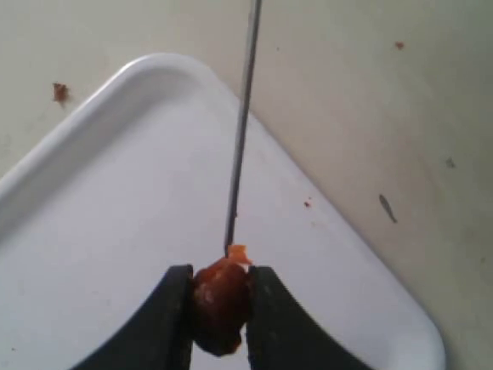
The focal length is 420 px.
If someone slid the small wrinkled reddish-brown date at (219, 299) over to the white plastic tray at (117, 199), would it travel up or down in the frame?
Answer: up
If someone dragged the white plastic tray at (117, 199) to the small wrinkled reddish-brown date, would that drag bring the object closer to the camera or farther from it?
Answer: closer
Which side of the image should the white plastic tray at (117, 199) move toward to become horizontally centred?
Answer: right
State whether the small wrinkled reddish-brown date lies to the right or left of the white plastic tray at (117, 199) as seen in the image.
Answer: right
